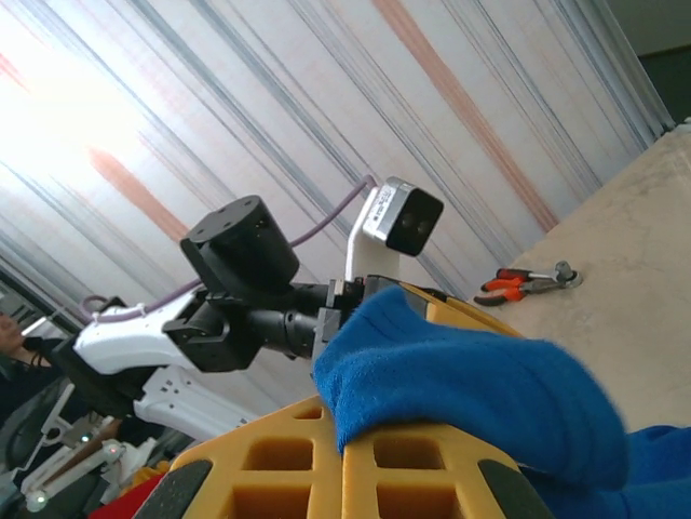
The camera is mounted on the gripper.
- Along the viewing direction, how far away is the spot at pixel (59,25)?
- 65.0 cm
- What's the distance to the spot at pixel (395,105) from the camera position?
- 73.3 cm
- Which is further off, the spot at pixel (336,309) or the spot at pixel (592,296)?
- the spot at pixel (592,296)
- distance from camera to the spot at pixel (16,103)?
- 67.3 cm
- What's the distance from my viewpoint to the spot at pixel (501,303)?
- 69.4 cm
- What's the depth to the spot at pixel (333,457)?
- 6.5 cm
